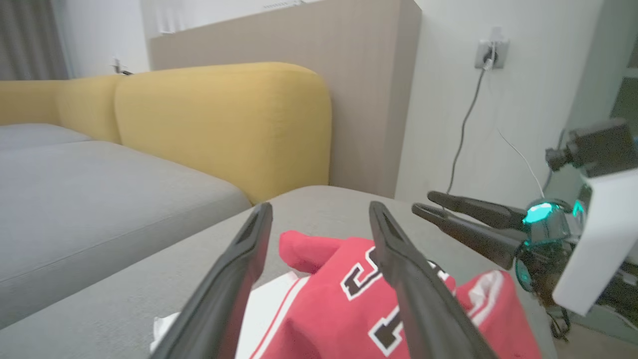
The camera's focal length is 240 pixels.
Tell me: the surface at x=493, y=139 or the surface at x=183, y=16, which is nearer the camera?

the surface at x=493, y=139

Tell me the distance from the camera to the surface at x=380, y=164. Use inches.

33 inches

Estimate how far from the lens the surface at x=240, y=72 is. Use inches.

28 inches

